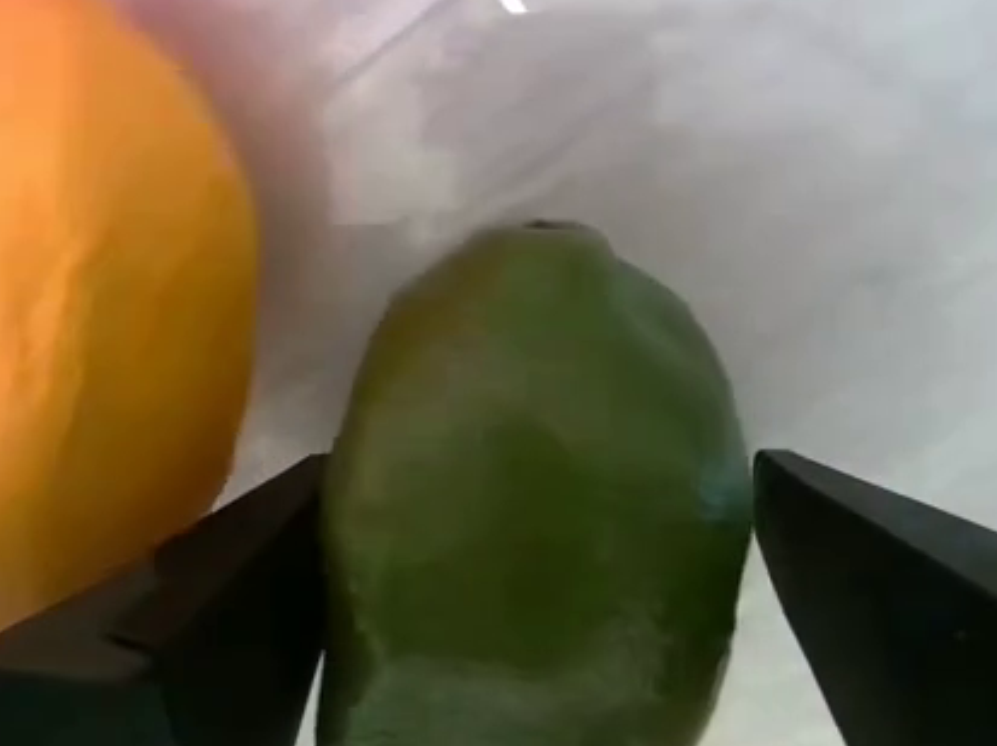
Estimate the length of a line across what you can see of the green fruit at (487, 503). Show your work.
Physical size ~ 4.4 cm
Edges: (327, 500), (749, 510)
Size in pixels = sqrt((749 - 327)**2 + (510 - 500)**2) = 422 px
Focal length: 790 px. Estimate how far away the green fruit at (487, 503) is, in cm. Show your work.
Depth = focal length * physical size / size in pixels = 790 * 4.4 / 422 = 8.2 cm
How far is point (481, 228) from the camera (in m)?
0.108
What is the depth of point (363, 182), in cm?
10.7
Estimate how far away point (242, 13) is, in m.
0.101
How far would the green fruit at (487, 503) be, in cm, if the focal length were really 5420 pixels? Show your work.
Depth = focal length * physical size / size in pixels = 5420 * 4.4 / 422 = 56.5 cm
